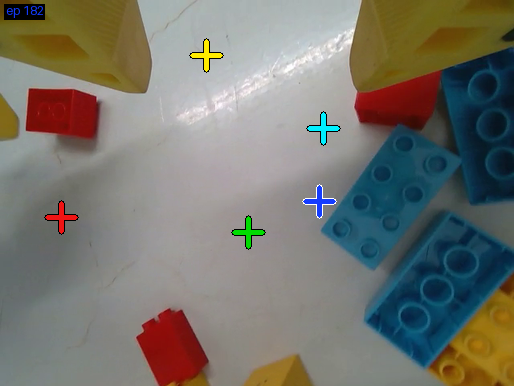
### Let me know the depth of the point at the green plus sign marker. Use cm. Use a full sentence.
The camera is separated from the point at the green plus sign marker by 19.3 cm.

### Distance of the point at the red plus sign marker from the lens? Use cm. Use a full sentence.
The distance between the lens and the point at the red plus sign marker is 25.4 cm.

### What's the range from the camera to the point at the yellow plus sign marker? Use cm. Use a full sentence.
From the lens, the point at the yellow plus sign marker is about 20.3 cm away.

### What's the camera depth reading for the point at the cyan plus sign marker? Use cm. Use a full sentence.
The distance from the camera to the point at the cyan plus sign marker is 17.5 cm.

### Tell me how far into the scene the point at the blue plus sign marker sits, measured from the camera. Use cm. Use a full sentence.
The camera is separated from the point at the blue plus sign marker by 17.7 cm.

